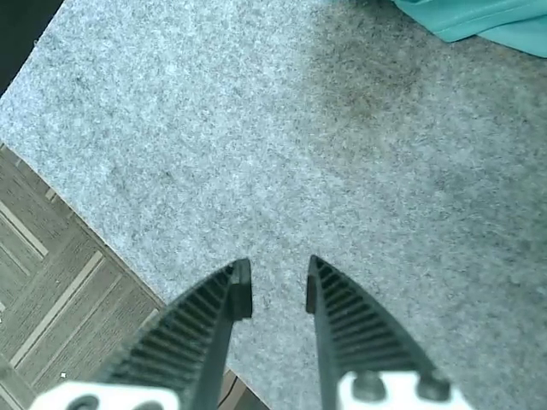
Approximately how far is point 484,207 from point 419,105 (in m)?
0.078

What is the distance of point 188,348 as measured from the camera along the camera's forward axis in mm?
91

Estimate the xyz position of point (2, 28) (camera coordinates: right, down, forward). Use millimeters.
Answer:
(-327, -214, 463)

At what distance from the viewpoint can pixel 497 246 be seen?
24.8cm

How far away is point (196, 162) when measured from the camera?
29.1 cm

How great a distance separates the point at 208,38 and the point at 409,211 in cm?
19.0

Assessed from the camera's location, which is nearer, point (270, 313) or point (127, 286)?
point (270, 313)

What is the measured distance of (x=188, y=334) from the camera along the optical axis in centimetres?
9.6

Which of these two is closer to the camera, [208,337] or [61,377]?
[208,337]

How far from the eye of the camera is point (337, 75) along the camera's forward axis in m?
0.266

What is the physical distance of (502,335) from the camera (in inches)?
9.78

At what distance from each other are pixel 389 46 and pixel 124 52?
19.7 cm

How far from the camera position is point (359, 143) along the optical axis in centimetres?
26.4

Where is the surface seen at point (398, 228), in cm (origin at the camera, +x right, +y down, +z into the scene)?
(8.6, 1.6, 26.1)

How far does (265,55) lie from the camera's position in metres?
0.276

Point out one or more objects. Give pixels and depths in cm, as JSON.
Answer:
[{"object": "mat", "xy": [342, 145], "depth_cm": 26.7}]

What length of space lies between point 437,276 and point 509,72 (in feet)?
0.451

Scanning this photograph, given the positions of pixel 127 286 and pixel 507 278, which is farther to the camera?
pixel 127 286
